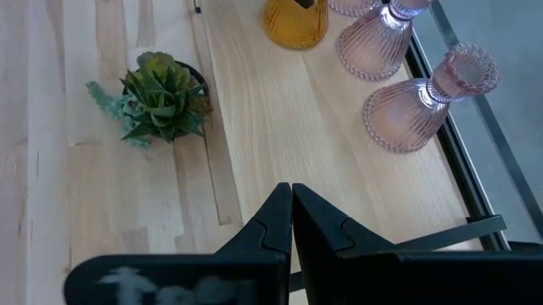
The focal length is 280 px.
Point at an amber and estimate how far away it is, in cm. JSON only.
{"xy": [294, 24], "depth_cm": 26.1}
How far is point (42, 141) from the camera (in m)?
0.355
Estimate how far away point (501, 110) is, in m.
1.548
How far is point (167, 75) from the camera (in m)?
0.308
